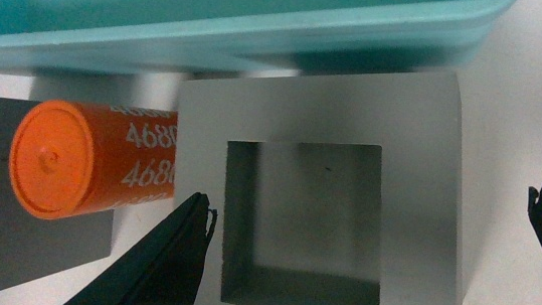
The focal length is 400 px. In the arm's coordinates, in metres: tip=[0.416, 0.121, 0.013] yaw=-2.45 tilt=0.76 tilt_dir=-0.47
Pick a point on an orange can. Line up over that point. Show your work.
Orange can: pixel (83, 157)
Going straight down, the gripper lands at: (378, 192)
Gap right in the picture: about -0.107 m
Gap up in the picture: about 0.010 m
Picture right, in the arm's axes = (cos(yaw), sin(yaw)) = (cos(-2.45), sin(-2.45)) = (-0.770, -0.638)
Picture up, in the arm's axes = (-sin(yaw), cos(yaw)) = (0.638, -0.770)
Move = gap right * picture right + gap up * picture up = -0.107 * (-0.770, -0.638) + 0.010 * (0.638, -0.770) = (0.089, 0.061) m
Target = tip + move = (0.416, 0.121) + (0.089, 0.061) = (0.505, 0.182) m
Length of the move = sqrt(0.089^2 + 0.061^2) = 0.108 m
Lined up before the move (within 0.02 m)? 0.108 >= 0.02, so no
